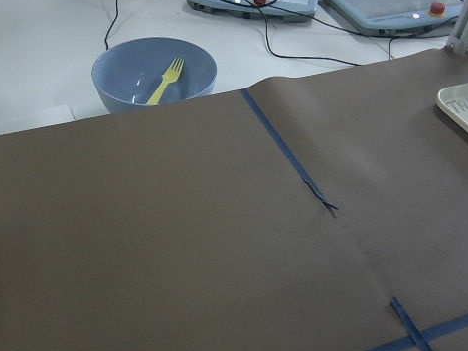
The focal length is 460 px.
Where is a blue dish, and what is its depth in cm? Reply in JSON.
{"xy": [153, 79], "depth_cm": 78.8}
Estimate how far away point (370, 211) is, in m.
0.511
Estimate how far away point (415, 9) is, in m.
1.015
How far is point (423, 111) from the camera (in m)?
0.636
